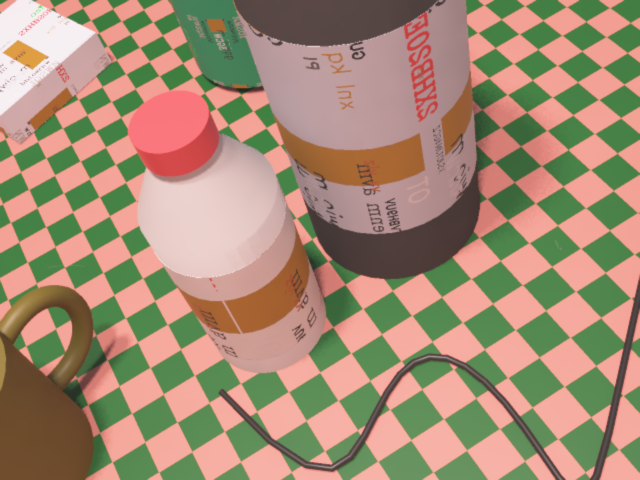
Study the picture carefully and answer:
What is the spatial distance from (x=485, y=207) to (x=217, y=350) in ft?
0.50

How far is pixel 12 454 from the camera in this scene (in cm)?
33.7

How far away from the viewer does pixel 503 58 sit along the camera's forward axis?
48.5cm

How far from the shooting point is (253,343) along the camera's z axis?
375 mm

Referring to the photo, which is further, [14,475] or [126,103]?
[126,103]

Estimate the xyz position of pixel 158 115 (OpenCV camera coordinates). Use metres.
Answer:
(-0.058, -0.045, 0.301)

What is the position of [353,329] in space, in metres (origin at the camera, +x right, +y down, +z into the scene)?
(0.016, 0.043, 0.404)

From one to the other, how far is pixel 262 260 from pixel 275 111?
0.209ft

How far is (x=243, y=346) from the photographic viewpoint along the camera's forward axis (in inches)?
14.88

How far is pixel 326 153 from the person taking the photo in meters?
0.34

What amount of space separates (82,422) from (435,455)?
16.4 cm

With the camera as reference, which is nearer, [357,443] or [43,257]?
[357,443]

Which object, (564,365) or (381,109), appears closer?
(381,109)

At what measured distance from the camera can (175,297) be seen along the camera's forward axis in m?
0.43

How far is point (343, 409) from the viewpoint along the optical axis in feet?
1.25

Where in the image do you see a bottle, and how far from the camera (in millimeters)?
[225, 235], 315 millimeters

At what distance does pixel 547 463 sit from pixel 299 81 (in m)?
0.19

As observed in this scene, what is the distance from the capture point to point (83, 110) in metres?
0.53
